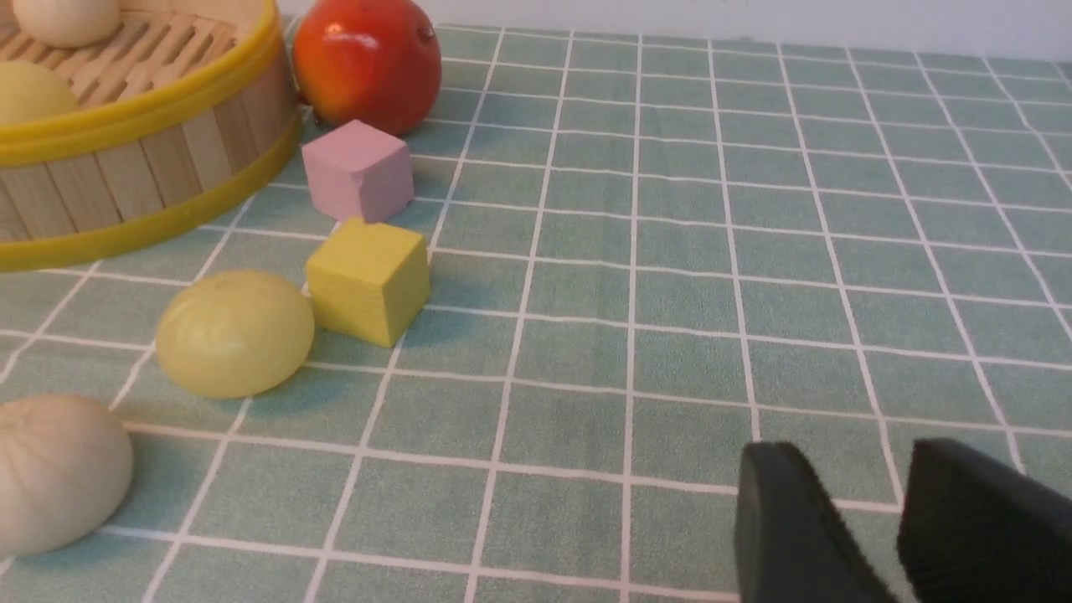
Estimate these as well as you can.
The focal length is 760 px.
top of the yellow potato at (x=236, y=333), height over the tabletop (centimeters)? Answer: 3.9 cm.
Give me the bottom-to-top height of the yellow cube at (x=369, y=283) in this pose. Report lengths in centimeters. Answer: 3.5 cm.
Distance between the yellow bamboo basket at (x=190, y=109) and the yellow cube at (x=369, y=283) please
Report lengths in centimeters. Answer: 12.7 cm.
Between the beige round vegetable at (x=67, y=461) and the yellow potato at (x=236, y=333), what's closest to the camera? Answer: The beige round vegetable.
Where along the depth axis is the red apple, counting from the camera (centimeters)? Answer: 37.9 cm.
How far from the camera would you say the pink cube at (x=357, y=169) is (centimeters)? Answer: 34.3 cm.
